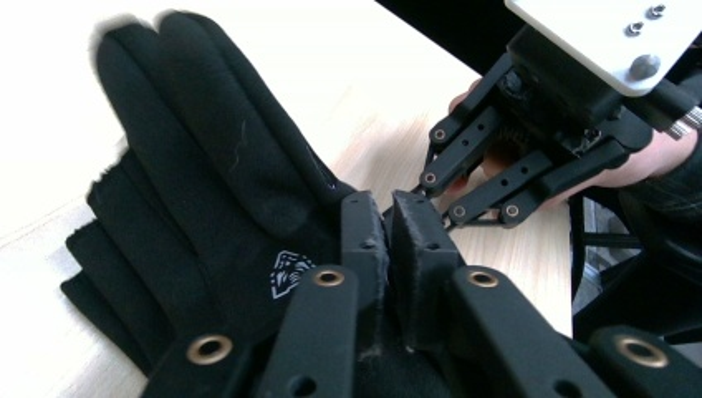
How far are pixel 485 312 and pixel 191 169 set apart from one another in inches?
6.46

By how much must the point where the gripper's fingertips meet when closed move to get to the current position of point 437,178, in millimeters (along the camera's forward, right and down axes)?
(66, 34, -18)

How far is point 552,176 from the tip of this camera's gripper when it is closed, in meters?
0.09

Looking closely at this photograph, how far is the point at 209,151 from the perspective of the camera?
184mm

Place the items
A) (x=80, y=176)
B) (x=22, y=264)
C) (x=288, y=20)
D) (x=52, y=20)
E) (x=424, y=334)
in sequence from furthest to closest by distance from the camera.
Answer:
(x=288, y=20) → (x=52, y=20) → (x=80, y=176) → (x=22, y=264) → (x=424, y=334)

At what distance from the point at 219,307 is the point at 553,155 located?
166 mm

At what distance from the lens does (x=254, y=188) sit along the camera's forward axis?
0.600 feet

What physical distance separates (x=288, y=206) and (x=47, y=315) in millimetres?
105

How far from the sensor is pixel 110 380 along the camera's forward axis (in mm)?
129

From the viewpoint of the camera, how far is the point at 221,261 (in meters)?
0.17

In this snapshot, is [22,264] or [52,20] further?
[52,20]

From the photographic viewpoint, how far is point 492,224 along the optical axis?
16.7cm

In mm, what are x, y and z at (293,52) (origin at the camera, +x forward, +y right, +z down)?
(271, -43, -111)

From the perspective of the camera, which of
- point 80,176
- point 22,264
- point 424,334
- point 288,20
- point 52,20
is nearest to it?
point 424,334

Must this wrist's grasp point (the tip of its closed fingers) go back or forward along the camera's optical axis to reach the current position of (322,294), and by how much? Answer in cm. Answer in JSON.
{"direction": "back", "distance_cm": 4.7}

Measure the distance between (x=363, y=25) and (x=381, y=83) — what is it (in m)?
0.08

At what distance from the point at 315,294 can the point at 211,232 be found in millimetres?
122

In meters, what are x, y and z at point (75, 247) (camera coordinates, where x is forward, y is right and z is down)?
(0.142, -0.110, 0.019)

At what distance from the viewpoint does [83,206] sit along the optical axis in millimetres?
159

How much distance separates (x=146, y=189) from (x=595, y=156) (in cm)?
20.6

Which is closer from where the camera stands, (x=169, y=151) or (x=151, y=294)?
(x=151, y=294)

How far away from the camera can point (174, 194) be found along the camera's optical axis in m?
0.17

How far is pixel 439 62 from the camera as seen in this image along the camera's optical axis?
0.37 meters

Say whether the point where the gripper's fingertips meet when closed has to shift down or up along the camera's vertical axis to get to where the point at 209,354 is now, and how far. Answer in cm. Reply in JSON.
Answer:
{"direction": "down", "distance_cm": 1.7}

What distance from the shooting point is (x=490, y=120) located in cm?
18.0

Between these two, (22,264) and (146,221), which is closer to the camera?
(22,264)

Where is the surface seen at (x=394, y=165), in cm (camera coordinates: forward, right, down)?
(24.7, 3.0, -2.3)
